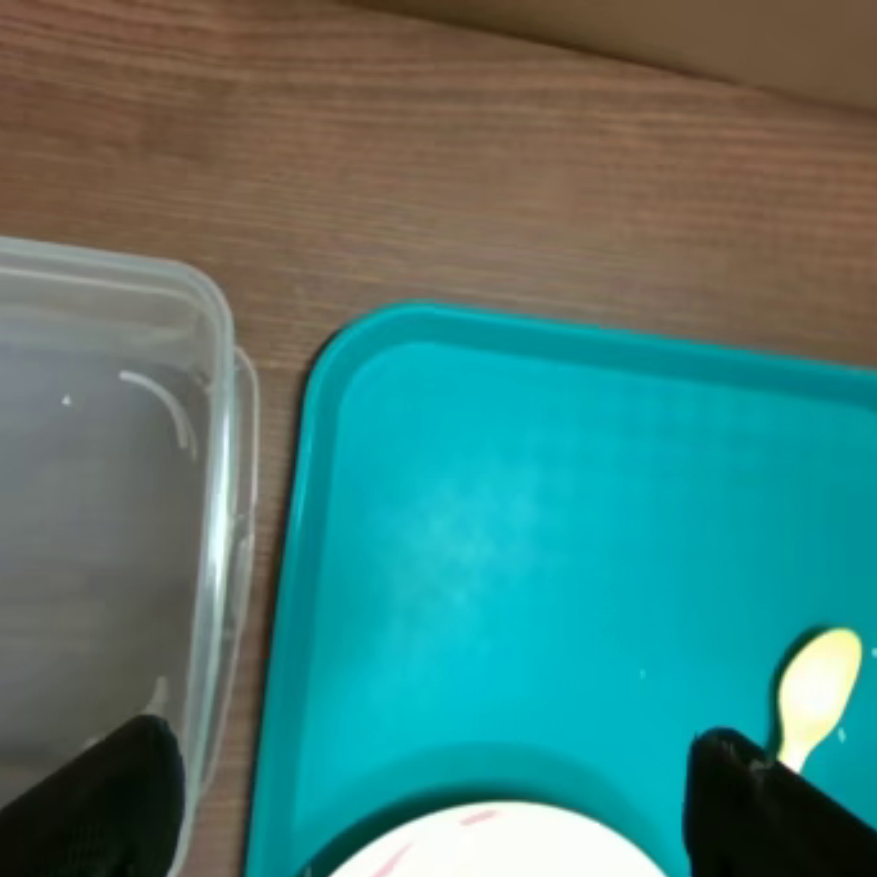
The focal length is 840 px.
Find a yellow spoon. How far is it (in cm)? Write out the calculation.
Pixel: (821, 672)
Edge pixels: (779, 679), (841, 710)
Apparent size = √((841 − 779)² + (710 − 679)²) = 69 px
True size ≈ 3.2 cm
Depth = focal length × true size / apparent size = 840 × 3.2 / 69 = 39.0 cm
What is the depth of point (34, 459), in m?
0.324
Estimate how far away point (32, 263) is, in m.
0.235
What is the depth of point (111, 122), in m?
0.342
